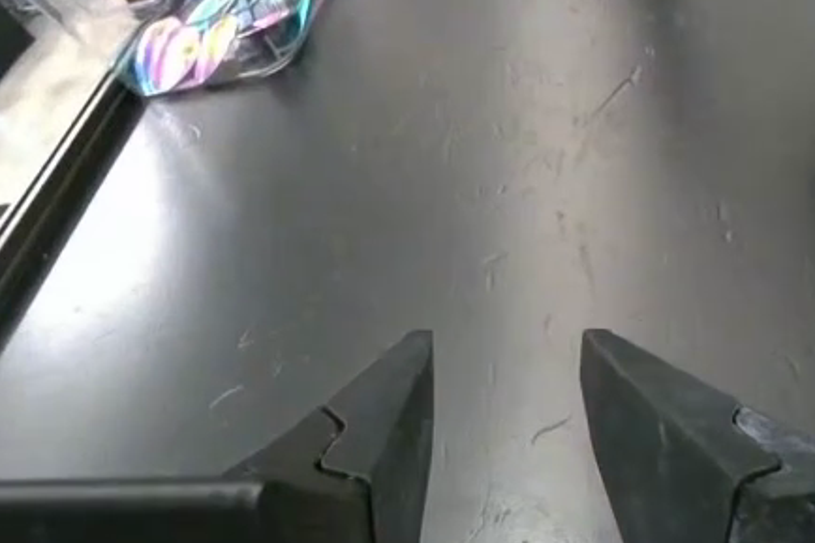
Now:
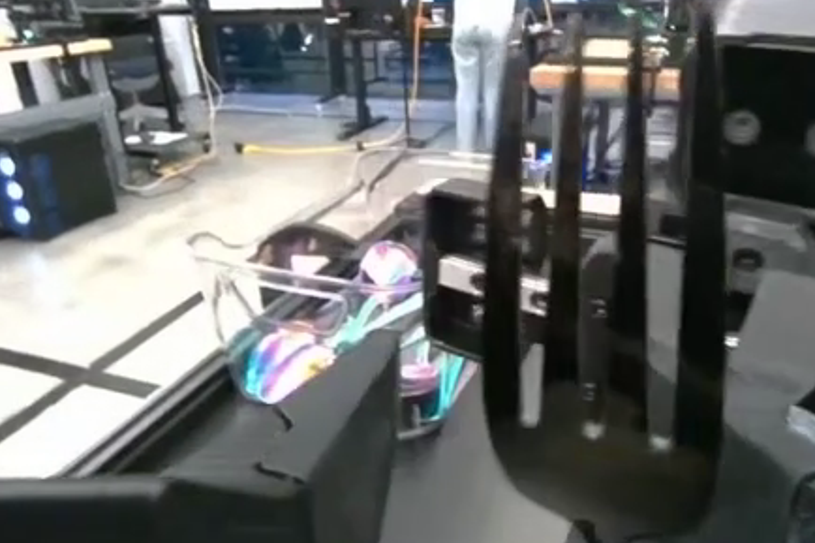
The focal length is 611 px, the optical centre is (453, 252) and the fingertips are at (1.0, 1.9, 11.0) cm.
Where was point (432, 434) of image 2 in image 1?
[298, 58]
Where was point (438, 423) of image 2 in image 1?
[300, 42]
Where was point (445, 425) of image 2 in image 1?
[310, 41]
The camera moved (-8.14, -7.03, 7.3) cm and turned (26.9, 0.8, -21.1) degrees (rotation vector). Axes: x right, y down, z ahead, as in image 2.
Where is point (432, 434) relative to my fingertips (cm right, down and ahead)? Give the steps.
Same point in image 1: (298, 58)
Lens distortion: small
With the camera's turn undone = (298, 58) rotated by (-26.9, -0.8, 21.1) degrees = (322, 303)
Shift in y = 303 - 434 = -131 px
Pixels from centre = 303 - 252 = 51 px
Depth = (focal length · move down - pixels from centre · move ahead) / shift = (611 · (-7.03) - 51 · 7.3) / (-131) = (-4295.33 - 372.3) / (-131) = -4667.63 / (-131) = 35.6 cm
Right of the camera = (x - centre x) · depth / focal length = (432 - 453) · 35.6 / 611 = -1.2 cm
Down from the camera = (y - centre y) · depth / focal length = (434 - 252) · 35.6 / 611 = 10.6 cm
From the fingertips = (right, down, depth) - fingertips = (-1.2, 10.6, 35.6) - (1.0, 1.9, 11.0) = (-2.2, 8.7, 24.6) cm
Between the fingers? no
